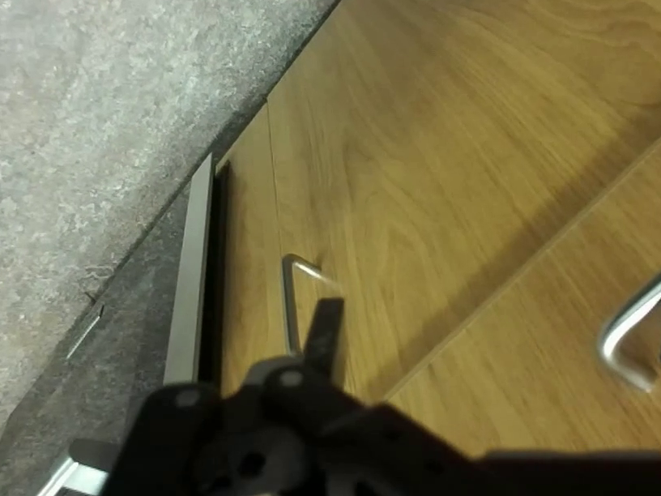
In this picture, how far from the camera is the cabinet door handle at (290, 300) (metres)? Leave out the unit.
Answer: 0.358
How much distance separates the camera from the spot at pixel (627, 462) (metres)? Leave out the unit.
Answer: 0.091
What's the range from the camera to the spot at pixel (240, 35) (metres)? Leave out the unit.
Answer: 0.861
Does the camera see the spot at pixel (357, 319) at a greater distance than the spot at pixel (114, 246)? Yes or no?
Answer: no
Please compare the spot at pixel (131, 207) and the spot at pixel (388, 350) and say which is nearer to the camera.
Answer: spot at pixel (388, 350)
Depth of the spot at pixel (552, 150) from the viewer (metres)? Leave out the unit.
Answer: 0.267
How much is the distance from the spot at pixel (627, 462) to the cabinet door handle at (290, 300) (metres)? Leave out the unit.
Answer: 0.275
